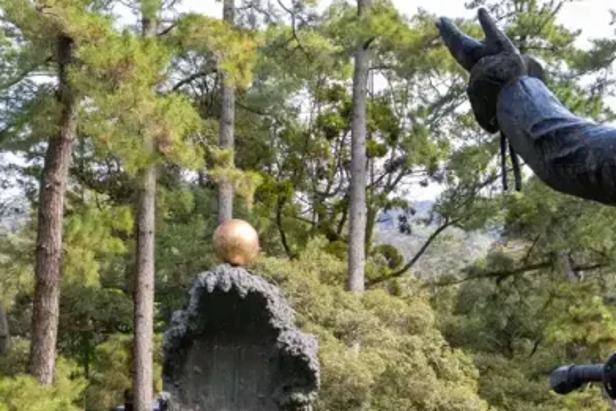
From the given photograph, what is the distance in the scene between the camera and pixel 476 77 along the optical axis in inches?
199

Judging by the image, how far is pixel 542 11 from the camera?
72.3ft

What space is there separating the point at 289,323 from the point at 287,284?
14.4 feet

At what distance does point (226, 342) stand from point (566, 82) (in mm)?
9658

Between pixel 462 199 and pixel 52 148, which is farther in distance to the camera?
pixel 462 199

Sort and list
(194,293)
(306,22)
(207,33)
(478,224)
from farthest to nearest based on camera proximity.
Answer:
1. (478,224)
2. (306,22)
3. (207,33)
4. (194,293)

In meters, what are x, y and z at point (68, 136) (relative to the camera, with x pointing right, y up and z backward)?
(-3.07, 0.88, -15.52)

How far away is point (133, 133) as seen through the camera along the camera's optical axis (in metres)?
15.9

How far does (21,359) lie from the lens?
805 inches

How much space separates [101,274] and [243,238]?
28.0 ft

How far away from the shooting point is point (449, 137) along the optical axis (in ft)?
90.0

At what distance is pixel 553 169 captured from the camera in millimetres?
4665

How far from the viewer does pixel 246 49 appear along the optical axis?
18093 millimetres

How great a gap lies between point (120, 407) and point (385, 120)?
8.99m

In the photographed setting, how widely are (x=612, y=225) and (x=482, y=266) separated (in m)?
5.39

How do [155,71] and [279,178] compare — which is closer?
[155,71]

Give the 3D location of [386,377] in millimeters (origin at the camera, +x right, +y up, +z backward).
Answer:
(1287, -2809, -19236)

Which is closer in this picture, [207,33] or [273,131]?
[207,33]

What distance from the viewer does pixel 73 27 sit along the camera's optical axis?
14.8m

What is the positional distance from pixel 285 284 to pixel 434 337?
2820mm

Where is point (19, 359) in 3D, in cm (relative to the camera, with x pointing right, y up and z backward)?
(-491, -264, -2041)

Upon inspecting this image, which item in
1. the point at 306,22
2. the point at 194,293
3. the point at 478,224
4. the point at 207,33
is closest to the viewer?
the point at 194,293

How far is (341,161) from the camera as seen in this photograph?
1116 inches
